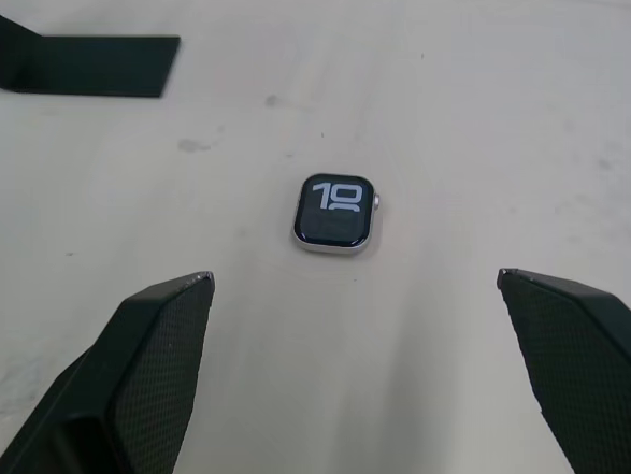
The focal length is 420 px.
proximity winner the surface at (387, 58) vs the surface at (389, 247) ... The surface at (389, 247).
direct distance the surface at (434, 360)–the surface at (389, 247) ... 0.05m.
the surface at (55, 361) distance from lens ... 0.17m.
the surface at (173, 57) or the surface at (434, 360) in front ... The surface at (434, 360).
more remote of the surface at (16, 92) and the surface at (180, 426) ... The surface at (16, 92).
